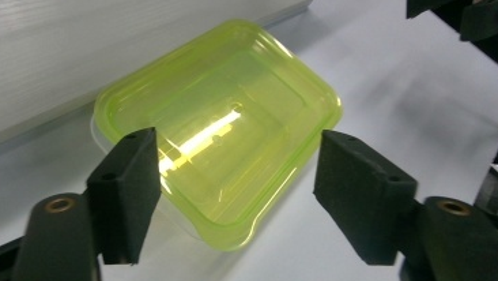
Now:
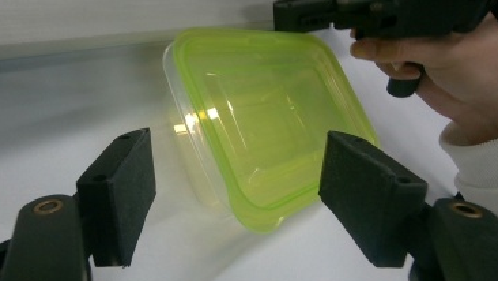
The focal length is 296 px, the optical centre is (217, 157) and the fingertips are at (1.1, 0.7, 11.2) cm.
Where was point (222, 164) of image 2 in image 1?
[176, 198]
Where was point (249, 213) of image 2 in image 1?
[222, 234]
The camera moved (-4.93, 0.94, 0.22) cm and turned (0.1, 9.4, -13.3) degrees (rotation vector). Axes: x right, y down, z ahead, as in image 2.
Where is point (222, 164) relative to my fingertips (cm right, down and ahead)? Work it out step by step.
Same point in image 1: (176, 198)
Lens distortion: small
With the camera's turn undone = (176, 198) rotated by (-0.1, -9.4, 13.3) degrees = (116, 183)
Parallax in x = 116 - 222 = -106 px
Pixels from centre = 116 - 217 = -101 px
Depth = (focal length * move right - pixels from centre * move ahead) / parallax = (296 * (-4.93) - (-101) * 0.22) / (-106) = (-1459.28 - (-22.22)) / (-106) = -1437.06 / (-106) = 13.6 cm
Right of the camera = (x - centre x) * depth / focal length = (222 - 217) * 13.6 / 296 = 0.2 cm
Down from the camera = (y - centre y) * depth / focal length = (164 - 157) * 13.6 / 296 = 0.3 cm
From the fingertips = (right, down, depth) - fingertips = (0.2, 0.3, 13.6) - (1.1, 0.7, 11.2) = (-0.9, -0.4, 2.4) cm
If I closed now, would that point be between the fingertips? no
